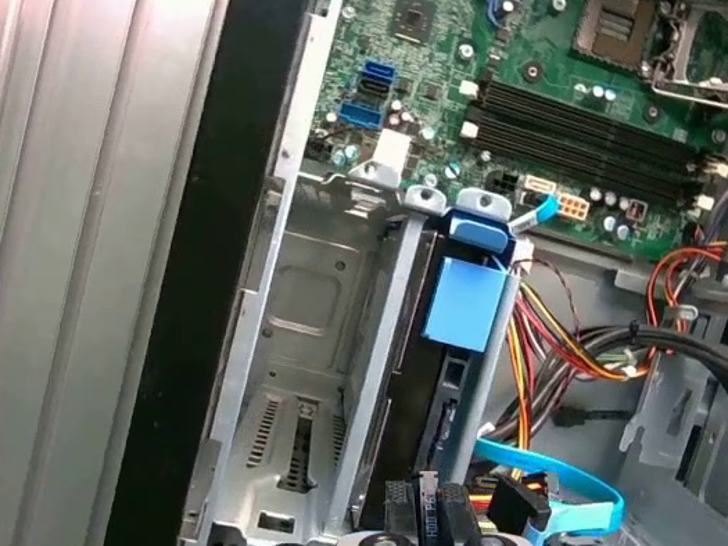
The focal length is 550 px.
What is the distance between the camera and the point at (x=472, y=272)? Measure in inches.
7 inches
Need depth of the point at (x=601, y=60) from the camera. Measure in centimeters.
30 centimeters
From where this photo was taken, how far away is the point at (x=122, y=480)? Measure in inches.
6 inches
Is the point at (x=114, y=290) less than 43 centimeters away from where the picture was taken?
yes
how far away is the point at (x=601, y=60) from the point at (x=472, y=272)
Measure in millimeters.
204 millimeters
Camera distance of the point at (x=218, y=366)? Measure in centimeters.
15 centimeters
